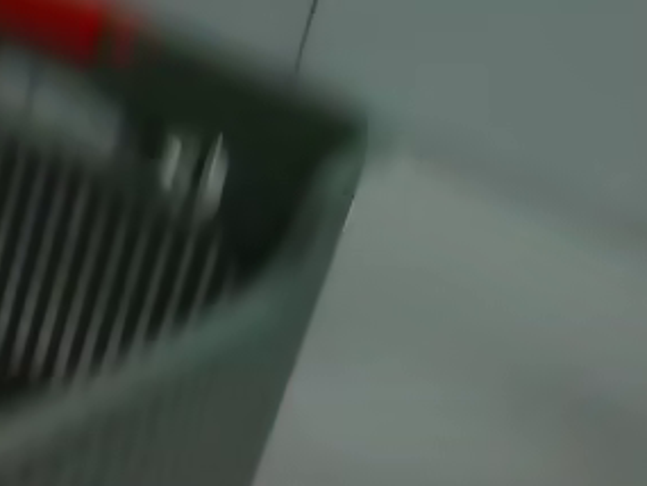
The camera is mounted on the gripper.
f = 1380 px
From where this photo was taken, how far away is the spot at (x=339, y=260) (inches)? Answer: about 36 inches
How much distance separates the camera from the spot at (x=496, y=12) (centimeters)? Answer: about 100 centimeters
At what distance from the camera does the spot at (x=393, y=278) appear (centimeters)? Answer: about 90 centimeters
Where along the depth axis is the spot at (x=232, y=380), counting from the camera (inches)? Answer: about 15 inches
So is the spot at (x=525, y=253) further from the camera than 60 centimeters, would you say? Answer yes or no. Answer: yes
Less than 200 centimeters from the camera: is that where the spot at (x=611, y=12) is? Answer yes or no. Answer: yes
